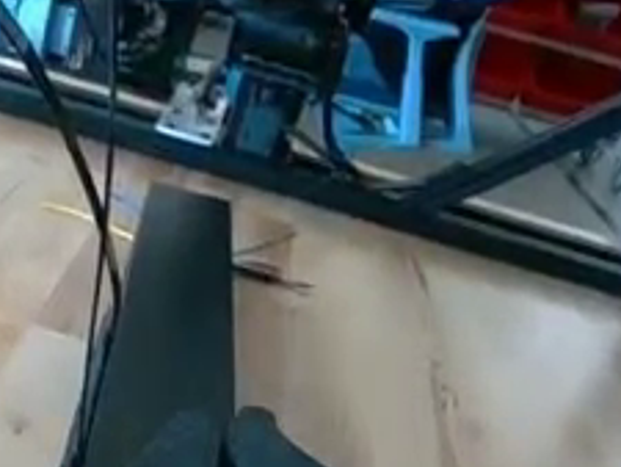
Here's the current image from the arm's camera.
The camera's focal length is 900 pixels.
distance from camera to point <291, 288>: 58.1 cm
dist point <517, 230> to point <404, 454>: 39.9 cm
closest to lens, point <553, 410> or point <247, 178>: point <553, 410>
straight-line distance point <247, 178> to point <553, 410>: 31.9 cm
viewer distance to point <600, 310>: 74.6 cm
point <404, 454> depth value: 44.1 cm
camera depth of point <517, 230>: 80.4 cm
